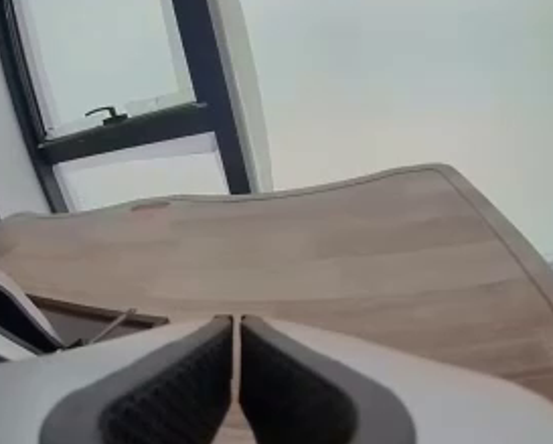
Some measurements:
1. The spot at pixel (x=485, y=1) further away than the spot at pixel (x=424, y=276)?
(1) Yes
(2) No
1
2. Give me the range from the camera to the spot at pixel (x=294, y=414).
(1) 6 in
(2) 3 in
2
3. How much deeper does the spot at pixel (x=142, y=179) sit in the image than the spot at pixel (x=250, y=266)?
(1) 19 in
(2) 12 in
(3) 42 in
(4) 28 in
4
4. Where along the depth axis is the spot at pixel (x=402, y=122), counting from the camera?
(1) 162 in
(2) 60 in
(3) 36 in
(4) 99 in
3
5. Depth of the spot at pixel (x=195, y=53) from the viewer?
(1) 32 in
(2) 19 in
1
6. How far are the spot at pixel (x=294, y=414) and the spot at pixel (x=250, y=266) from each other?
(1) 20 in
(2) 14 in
2
